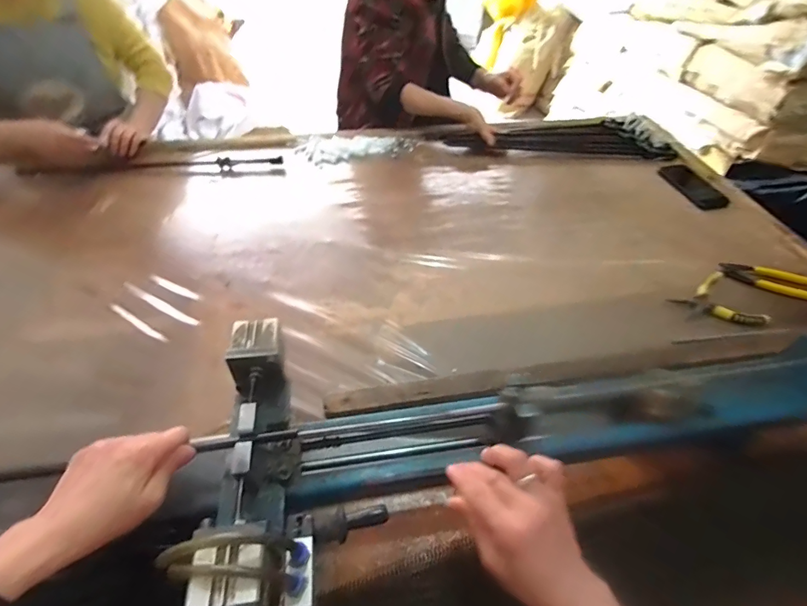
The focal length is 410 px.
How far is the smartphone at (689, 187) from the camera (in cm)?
100.0
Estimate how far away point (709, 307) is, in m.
0.71
